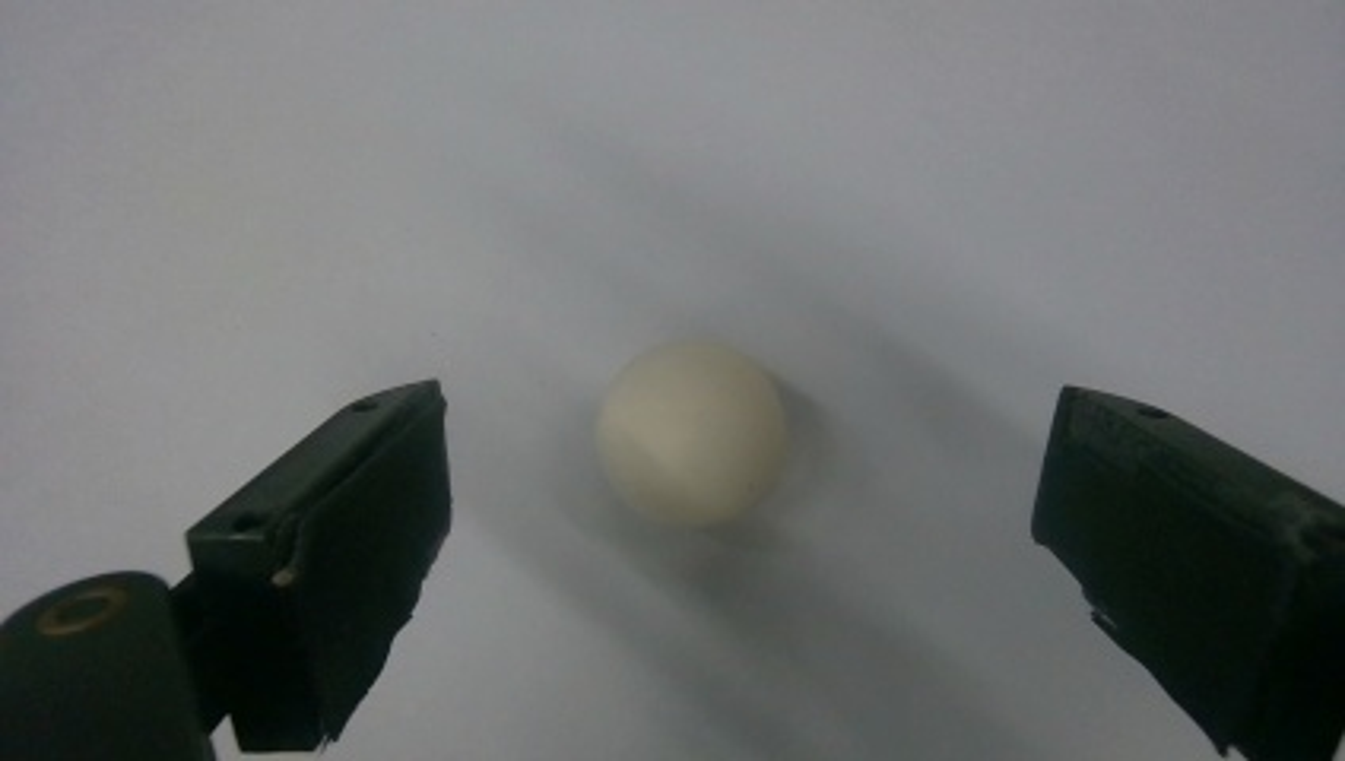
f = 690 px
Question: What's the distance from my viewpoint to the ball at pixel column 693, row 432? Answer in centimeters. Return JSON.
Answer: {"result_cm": 13.5}

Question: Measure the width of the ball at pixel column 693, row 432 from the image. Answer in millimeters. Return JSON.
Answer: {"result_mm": 41}

